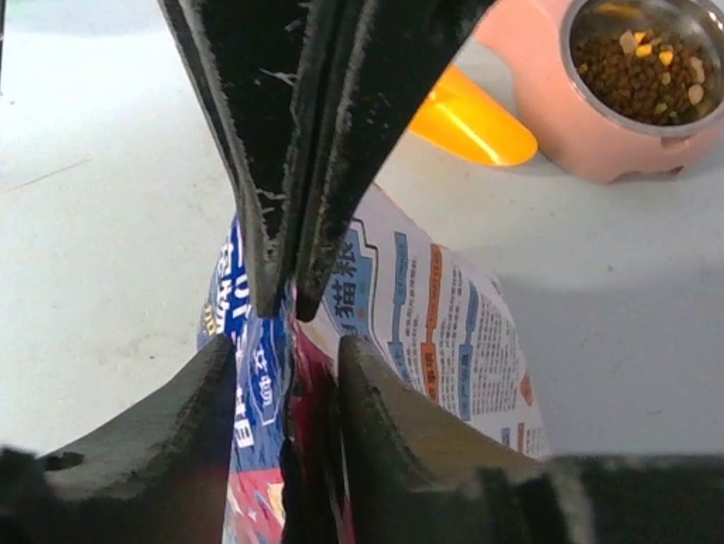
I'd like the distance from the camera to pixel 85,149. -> 0.438 meters or so.
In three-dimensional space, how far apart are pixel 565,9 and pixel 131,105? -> Roughly 0.331 meters.
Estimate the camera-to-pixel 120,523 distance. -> Somewhere near 0.052 meters.
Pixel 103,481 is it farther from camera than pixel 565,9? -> no
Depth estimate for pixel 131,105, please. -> Roughly 0.452 meters from the viewpoint.
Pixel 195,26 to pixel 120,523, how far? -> Roughly 0.060 meters in a straight line.
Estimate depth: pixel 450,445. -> 0.083 meters from the camera.
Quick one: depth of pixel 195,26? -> Maybe 0.076 meters.
